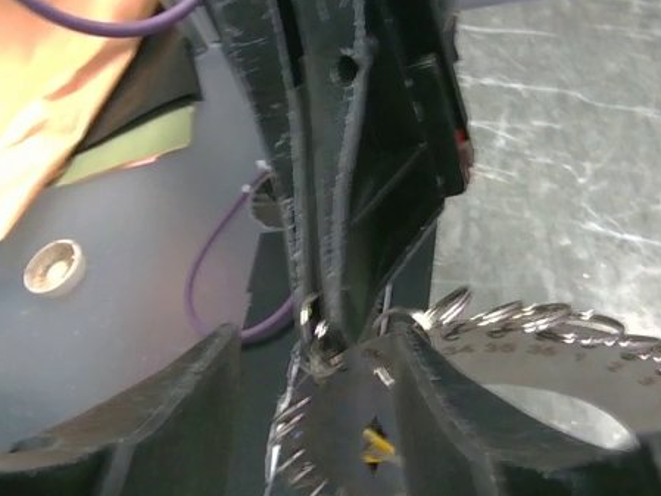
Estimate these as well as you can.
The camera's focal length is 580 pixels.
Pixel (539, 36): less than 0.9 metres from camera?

yes

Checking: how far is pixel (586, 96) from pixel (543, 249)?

They're about 0.175 metres apart.

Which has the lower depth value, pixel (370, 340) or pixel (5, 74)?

Pretty sure it's pixel (370, 340).

